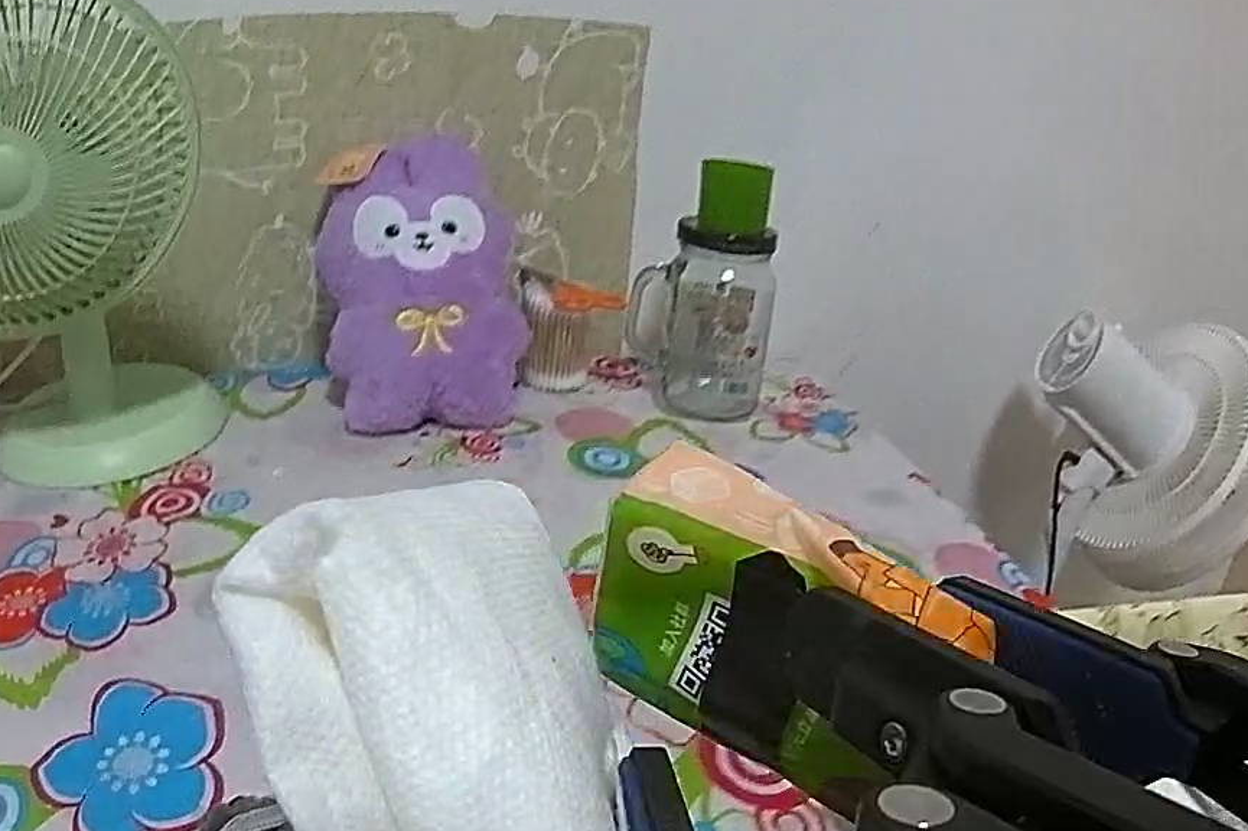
> In the real world, how wide is the purple plush (cm)?
About 12.5 centimetres.
> Of the white cloth at (427, 703) and the purple plush, which lies nearer to the camera?
The white cloth.
> How far away does the white fan sit from the point where this was shot (cm)?
About 67.4 centimetres.
